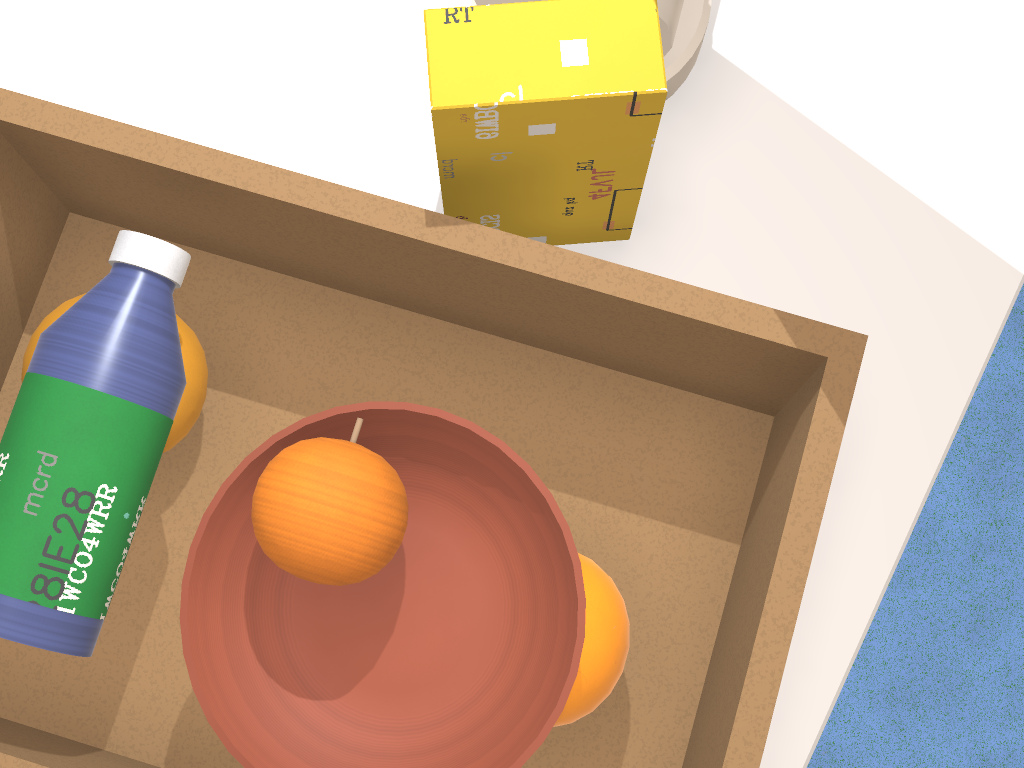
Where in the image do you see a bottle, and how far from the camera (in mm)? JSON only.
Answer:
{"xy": [88, 447], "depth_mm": 543}

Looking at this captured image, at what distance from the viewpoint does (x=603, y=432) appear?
0.680 meters

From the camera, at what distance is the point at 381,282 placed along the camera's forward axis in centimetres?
65.8

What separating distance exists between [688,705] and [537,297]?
19.9 centimetres

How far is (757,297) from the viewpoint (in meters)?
0.698

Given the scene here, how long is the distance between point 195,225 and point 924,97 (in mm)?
363

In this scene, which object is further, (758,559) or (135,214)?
(135,214)

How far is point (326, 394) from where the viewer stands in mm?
683

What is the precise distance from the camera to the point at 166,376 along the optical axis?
0.562m

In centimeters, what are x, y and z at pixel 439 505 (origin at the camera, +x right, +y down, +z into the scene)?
(-2.9, 4.9, 58.6)

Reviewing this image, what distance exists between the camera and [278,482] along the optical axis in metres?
0.538

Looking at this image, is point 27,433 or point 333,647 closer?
point 27,433

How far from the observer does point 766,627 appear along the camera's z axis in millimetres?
544

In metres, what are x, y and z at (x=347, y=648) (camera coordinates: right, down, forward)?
(-0.067, 0.107, 0.586)

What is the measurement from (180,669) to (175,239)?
7.98 inches

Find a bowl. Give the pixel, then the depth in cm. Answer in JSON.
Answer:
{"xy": [402, 635], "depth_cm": 58.2}

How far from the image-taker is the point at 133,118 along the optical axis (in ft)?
2.353

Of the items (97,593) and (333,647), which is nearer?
(97,593)

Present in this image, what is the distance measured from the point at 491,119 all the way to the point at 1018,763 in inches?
43.86
